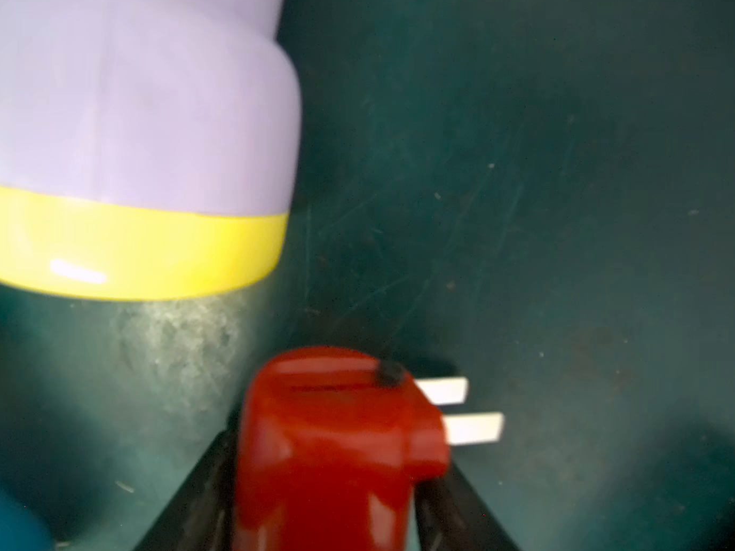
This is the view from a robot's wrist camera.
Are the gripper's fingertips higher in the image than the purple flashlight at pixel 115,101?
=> no
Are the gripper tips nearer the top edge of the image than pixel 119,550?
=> yes
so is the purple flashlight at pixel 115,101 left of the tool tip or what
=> yes
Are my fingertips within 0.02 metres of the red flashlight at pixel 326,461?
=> no
